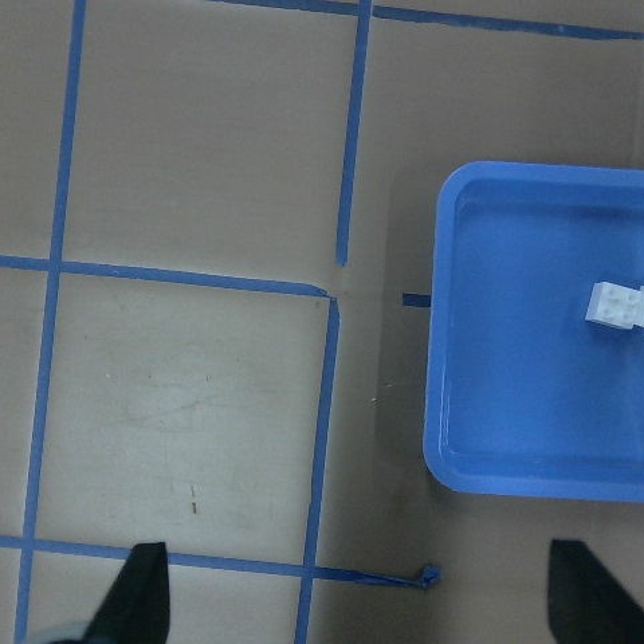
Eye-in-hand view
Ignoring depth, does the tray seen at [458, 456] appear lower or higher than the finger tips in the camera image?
Higher
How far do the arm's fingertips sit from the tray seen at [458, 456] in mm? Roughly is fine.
About 377 millimetres
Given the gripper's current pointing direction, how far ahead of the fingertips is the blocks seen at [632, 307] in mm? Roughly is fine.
About 348 millimetres
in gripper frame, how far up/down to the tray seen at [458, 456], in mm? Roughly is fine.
91 millimetres down
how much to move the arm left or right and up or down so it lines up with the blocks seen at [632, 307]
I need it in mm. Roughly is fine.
247 millimetres right / 34 millimetres up
